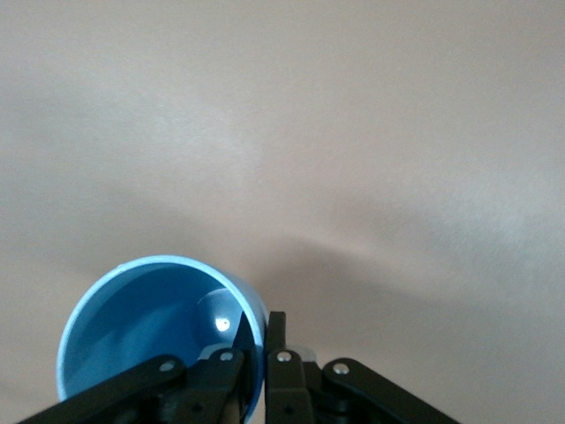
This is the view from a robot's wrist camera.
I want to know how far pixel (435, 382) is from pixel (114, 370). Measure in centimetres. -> 24.4 centimetres
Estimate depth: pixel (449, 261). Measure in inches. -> 10.5 inches
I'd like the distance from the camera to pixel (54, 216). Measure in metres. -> 0.287 metres
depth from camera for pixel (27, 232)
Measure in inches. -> 11.5 inches
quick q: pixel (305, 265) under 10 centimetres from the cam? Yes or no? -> No
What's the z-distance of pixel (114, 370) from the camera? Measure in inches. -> 6.3 inches
